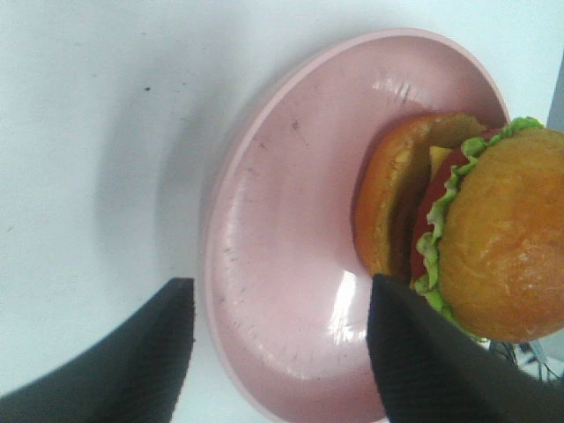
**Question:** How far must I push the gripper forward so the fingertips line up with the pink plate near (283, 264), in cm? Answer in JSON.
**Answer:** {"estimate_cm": 9.1}

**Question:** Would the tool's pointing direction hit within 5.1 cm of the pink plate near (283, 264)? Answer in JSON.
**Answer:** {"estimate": true}

